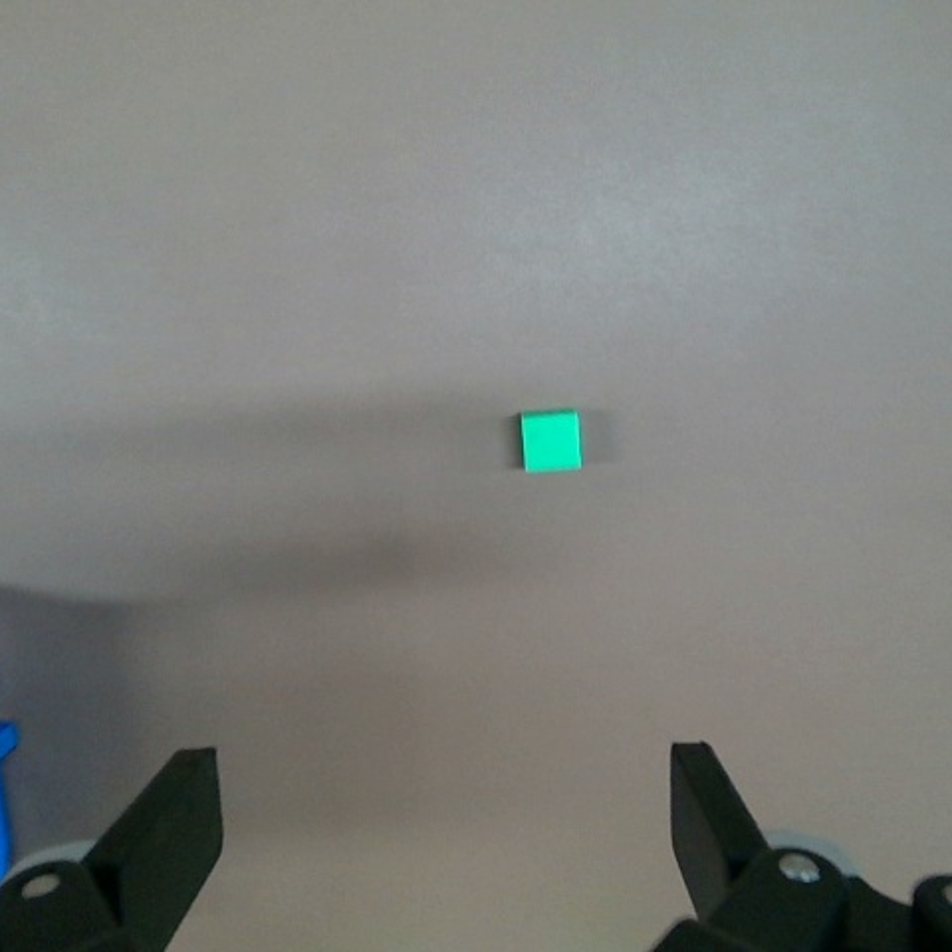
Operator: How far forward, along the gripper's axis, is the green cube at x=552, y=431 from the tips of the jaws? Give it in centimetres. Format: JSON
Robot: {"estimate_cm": 33.1}
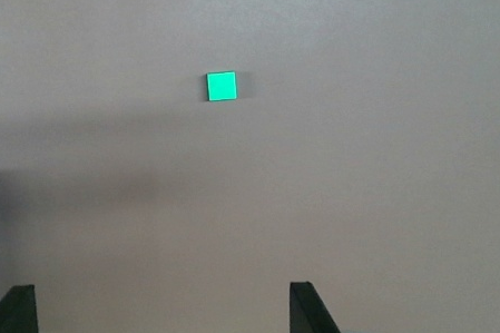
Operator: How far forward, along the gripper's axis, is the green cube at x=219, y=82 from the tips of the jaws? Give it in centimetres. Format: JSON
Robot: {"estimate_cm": 41.2}
